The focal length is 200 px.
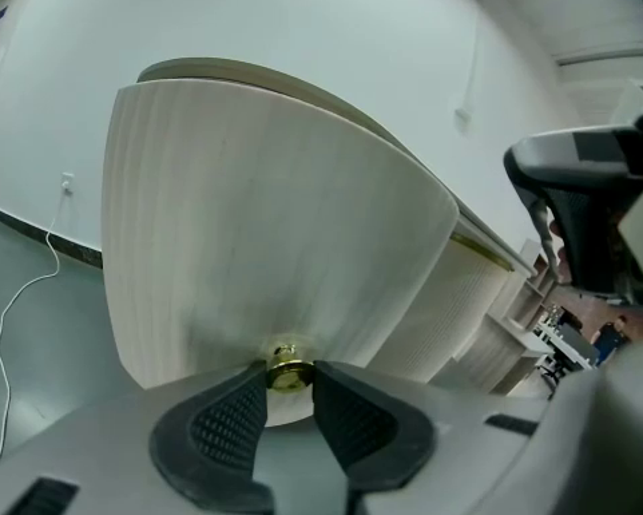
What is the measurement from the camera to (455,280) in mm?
579

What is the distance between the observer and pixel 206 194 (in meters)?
0.088

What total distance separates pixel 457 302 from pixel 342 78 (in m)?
0.928

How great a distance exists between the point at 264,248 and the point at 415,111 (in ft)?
3.412

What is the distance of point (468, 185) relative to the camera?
957mm

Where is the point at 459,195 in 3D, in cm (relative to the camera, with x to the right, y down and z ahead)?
(72.8, -31.9, 96.7)

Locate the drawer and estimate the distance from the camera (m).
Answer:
[262, 230], 0.098 m

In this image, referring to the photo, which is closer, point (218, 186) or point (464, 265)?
point (218, 186)

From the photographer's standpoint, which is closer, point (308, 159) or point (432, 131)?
point (308, 159)

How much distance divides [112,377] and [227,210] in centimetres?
77.0

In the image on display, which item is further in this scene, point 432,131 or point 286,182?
point 432,131

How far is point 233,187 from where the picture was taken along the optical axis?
3.53 inches

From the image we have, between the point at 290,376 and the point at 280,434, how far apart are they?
0.638m

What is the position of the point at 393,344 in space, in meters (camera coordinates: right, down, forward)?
(0.249, 0.289, 0.644)

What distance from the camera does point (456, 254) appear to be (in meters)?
0.562

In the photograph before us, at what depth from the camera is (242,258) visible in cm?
9.9

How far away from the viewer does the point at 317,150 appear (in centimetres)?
9.2

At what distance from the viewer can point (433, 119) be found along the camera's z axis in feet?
2.629
